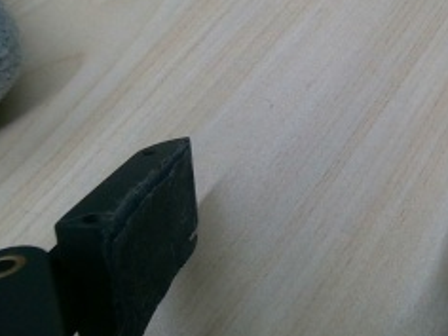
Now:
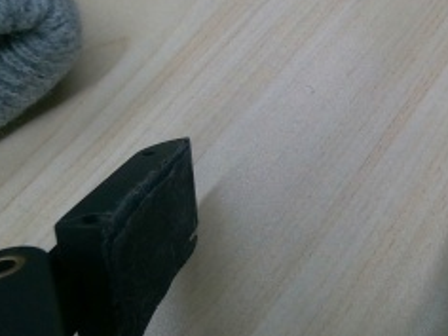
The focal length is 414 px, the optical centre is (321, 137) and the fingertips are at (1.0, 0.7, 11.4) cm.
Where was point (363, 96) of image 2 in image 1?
[322, 109]
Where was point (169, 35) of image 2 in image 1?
[126, 49]
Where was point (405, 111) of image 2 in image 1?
[364, 124]
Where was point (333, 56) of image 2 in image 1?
[293, 68]
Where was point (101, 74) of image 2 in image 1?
[53, 93]
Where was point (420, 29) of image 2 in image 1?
[382, 38]
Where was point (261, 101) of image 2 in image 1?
[217, 117]
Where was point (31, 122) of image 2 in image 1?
out of view
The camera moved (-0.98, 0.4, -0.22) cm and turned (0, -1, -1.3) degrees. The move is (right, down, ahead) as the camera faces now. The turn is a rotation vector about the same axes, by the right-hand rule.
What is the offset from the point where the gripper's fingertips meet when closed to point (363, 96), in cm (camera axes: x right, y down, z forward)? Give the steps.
In image 1: (322, 109)
Lens distortion: small
Without the rotation = (322, 109) rotated by (0, 1, 1.3) degrees = (330, 109)
Parallax in x = 330 - 363 = -33 px
Pixels from centre = 330 - 321 = 9 px
Depth = (focal length * move right - pixels from centre * move ahead) / parallax = (414 * (-0.98) - 9 * (-0.22)) / (-33) = (-405.72 - (-1.98)) / (-33) = -403.74 / (-33) = 12.2 cm
Right of the camera = (x - centre x) * depth / focal length = (363 - 321) * 12.2 / 414 = 1.2 cm
Down from the camera = (y - centre y) * depth / focal length = (96 - 137) * 12.2 / 414 = -1.2 cm
Offset = (right, down, depth) - fingertips = (1.2, -1.2, 12.2) - (1.0, 0.7, 11.4) = (0.2, -1.9, 0.8) cm
Between the fingers? maybe
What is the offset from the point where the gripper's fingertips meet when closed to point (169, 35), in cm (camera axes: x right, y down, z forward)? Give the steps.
In image 1: (126, 49)
Lens distortion: small
Without the rotation = (126, 49) rotated by (0, 1, 1.3) degrees = (137, 45)
Parallax in x = 137 - 169 = -32 px
Pixels from centre = 137 - 321 = -184 px
Depth = (focal length * move right - pixels from centre * move ahead) / parallax = (414 * (-0.98) - (-184) * (-0.22)) / (-32) = (-405.72 - 40.48) / (-32) = -446.2 / (-32) = 13.9 cm
Right of the camera = (x - centre x) * depth / focal length = (169 - 321) * 13.9 / 414 = -5.1 cm
Down from the camera = (y - centre y) * depth / focal length = (35 - 137) * 13.9 / 414 = -3.4 cm
Offset = (right, down, depth) - fingertips = (-5.1, -3.4, 13.9) - (1.0, 0.7, 11.4) = (-6.1, -4.1, 2.5) cm
Between the fingers? no
